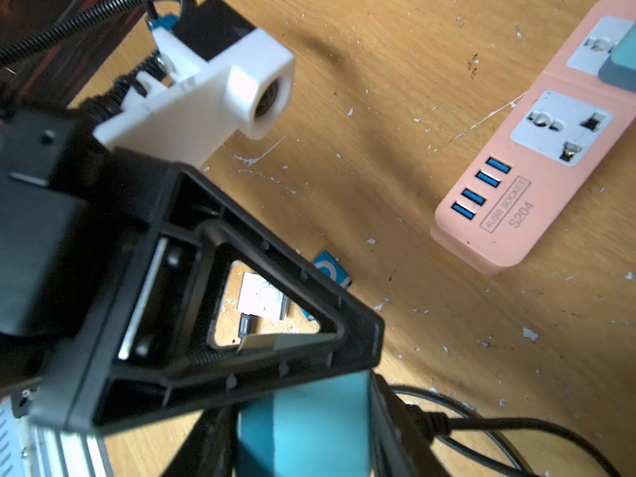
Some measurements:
Query: How far is point [166, 57] from point [438, 344]?
A. 20.8cm
B. 5.0cm
C. 10.2cm
D. 2.4cm
Result: A
Query: I need the actual distance from point [617, 220] to point [444, 340], not the on-screen one.
A. 22.2cm
B. 43.3cm
C. 11.4cm
Result: C
Query: depth from camera for point [166, 57]
A. 6.7cm
B. 11.8cm
Result: B
